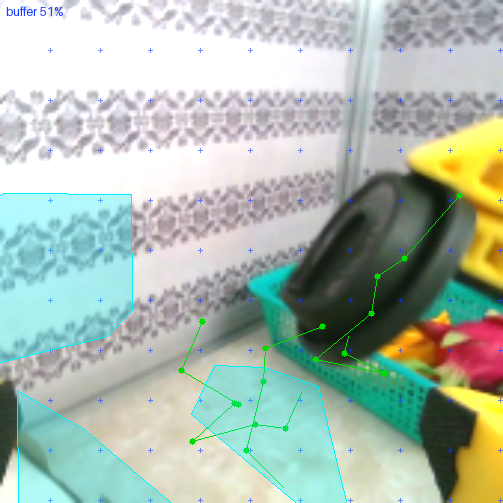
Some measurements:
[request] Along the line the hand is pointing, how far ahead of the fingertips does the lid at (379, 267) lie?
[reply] Approx. 0.050 metres.
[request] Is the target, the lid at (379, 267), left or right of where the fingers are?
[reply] Right.
